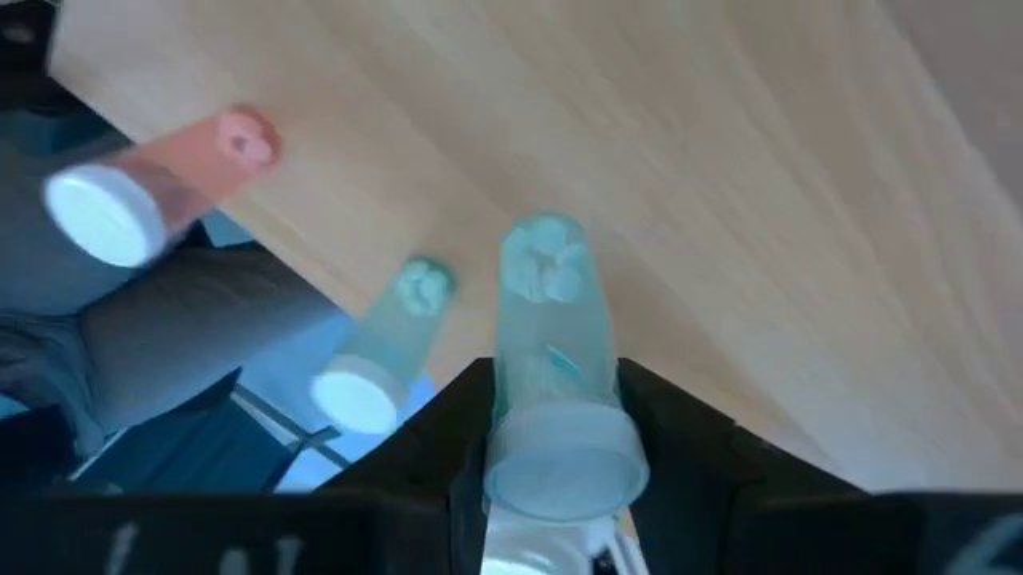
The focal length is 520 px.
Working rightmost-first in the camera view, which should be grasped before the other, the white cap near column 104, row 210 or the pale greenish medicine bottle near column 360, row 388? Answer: The pale greenish medicine bottle.
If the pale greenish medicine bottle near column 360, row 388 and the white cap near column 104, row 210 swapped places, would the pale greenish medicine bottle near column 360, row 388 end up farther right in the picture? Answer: No.
